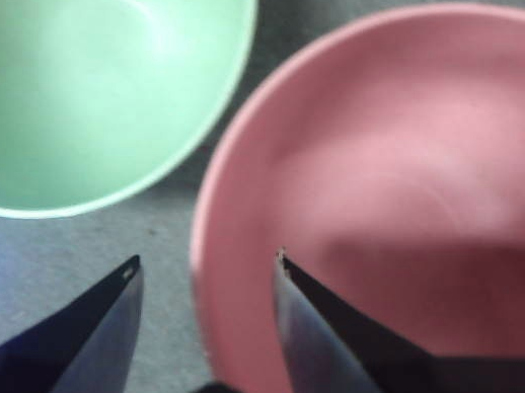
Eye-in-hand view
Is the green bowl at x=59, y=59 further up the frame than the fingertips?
Yes.
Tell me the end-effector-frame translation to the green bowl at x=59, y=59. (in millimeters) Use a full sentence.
The TCP reaches the green bowl at x=59, y=59 after a tool-frame translation of 73 mm left, 46 mm up and 116 mm forward.
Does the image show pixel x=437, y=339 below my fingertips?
Yes.
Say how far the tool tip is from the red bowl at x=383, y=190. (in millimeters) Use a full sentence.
The red bowl at x=383, y=190 lies roughly 104 mm from the fingertips.
